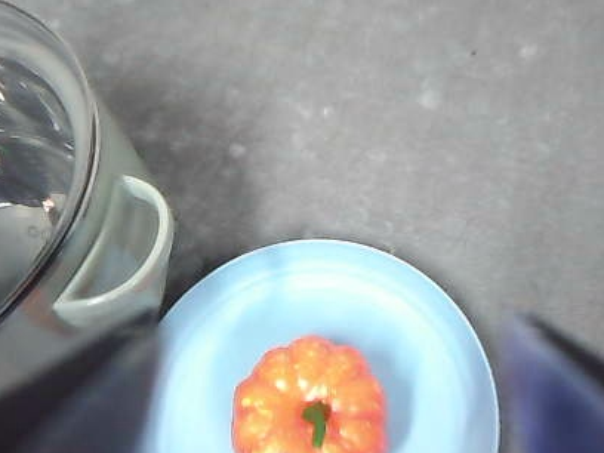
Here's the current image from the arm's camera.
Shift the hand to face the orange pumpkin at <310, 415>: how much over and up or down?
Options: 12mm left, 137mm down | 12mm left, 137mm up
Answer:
12mm left, 137mm down
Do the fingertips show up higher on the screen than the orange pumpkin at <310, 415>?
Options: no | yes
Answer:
yes
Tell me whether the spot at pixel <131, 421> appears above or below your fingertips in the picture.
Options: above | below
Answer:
below
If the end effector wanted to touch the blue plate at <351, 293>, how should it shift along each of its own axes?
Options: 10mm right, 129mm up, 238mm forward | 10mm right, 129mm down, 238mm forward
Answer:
10mm right, 129mm down, 238mm forward
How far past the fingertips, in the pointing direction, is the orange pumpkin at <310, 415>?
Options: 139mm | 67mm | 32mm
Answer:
139mm
